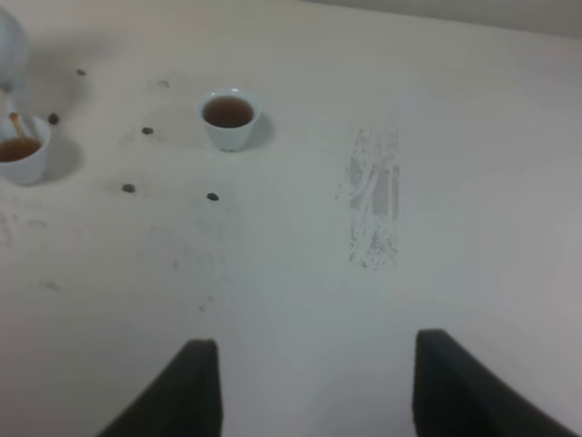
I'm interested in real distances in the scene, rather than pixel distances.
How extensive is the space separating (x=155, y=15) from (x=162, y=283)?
36.5 cm

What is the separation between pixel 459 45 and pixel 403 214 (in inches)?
10.23

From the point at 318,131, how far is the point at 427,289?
0.610 feet

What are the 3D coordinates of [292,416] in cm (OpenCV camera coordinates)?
(0.2, 11.9, 33.9)

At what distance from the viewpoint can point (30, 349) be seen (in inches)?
14.24

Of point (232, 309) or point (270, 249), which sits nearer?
point (232, 309)

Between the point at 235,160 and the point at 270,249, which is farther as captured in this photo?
the point at 235,160

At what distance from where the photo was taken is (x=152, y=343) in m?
0.367

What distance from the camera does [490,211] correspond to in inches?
17.74

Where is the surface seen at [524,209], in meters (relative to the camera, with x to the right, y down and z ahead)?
(0.193, -0.010, 0.452)

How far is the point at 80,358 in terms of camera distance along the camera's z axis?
35.9 centimetres

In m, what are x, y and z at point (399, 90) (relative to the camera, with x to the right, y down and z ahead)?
(0.111, -0.131, 0.550)

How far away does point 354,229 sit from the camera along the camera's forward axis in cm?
43.4

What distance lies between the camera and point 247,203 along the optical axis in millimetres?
449

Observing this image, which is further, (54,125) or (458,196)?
(54,125)

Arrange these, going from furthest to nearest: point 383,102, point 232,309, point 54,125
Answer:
1. point 383,102
2. point 54,125
3. point 232,309

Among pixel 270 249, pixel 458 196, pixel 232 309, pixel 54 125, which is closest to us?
pixel 232 309

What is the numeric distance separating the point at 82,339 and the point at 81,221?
10.4 cm

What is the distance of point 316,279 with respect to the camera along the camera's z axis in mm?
403

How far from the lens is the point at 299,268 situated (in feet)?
1.343

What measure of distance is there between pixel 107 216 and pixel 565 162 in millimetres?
394

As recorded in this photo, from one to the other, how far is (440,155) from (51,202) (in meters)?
0.332

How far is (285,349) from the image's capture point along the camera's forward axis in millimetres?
367
